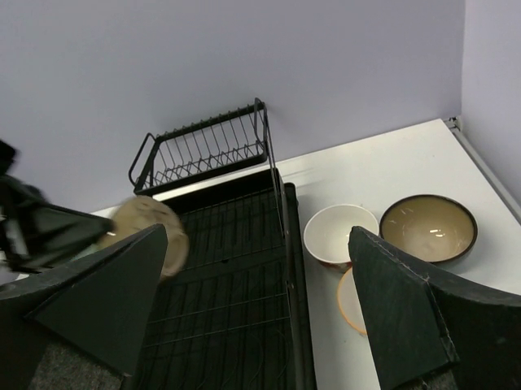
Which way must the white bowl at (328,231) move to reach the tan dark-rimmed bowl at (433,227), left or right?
right
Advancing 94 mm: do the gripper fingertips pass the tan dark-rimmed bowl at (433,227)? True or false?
false
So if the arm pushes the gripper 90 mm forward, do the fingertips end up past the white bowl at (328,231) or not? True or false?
false
